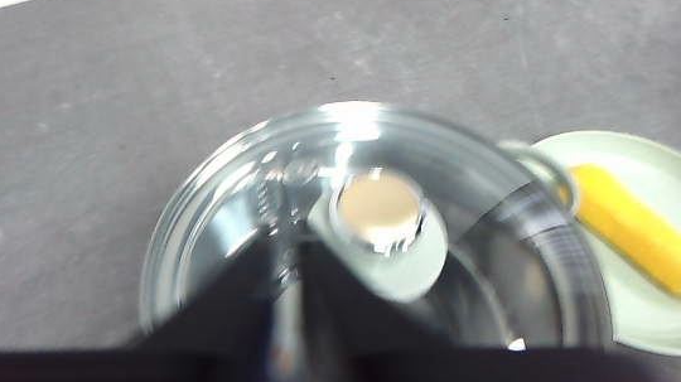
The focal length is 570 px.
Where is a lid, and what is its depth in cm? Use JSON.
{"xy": [438, 219], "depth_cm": 28.8}
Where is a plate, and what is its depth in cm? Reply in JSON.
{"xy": [646, 314], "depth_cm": 42.5}
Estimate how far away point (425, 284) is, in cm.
27.1
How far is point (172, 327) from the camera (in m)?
0.084
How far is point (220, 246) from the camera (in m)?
0.359
